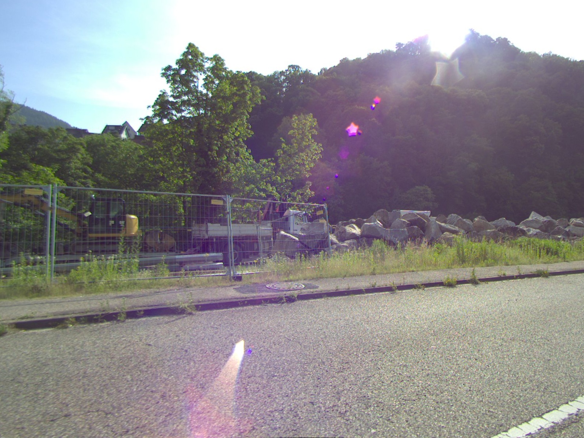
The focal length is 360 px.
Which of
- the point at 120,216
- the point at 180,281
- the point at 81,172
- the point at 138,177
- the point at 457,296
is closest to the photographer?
the point at 457,296

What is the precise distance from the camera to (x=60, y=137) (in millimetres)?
57320

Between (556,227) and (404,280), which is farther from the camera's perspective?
(556,227)

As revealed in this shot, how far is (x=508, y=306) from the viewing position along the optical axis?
6151 mm

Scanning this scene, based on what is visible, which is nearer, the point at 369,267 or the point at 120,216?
the point at 369,267

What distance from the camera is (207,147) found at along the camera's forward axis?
27.5 meters

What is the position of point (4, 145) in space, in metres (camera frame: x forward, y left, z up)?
(23.73, 18.13, 4.48)

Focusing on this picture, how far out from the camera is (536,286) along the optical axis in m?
8.00

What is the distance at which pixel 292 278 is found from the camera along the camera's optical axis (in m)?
8.14

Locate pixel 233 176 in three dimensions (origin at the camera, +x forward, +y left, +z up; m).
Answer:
(28.61, 4.60, 3.20)

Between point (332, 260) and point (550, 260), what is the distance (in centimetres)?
911

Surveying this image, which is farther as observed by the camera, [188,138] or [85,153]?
[85,153]

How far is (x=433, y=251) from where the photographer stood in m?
12.4

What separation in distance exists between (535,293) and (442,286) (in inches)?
73.1

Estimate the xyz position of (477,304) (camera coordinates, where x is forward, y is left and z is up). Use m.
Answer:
(6.28, -3.32, -1.47)

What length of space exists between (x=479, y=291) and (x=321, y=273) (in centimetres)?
345

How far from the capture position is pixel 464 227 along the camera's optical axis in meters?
16.4

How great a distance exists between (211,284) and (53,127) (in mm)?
62338

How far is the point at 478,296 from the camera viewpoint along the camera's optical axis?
22.6ft

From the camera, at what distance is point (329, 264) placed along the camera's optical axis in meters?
9.62

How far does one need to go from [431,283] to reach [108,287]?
6.80m

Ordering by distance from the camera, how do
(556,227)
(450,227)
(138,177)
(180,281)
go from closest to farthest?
(180,281) → (450,227) → (556,227) → (138,177)

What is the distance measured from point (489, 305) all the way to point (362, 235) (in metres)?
7.75
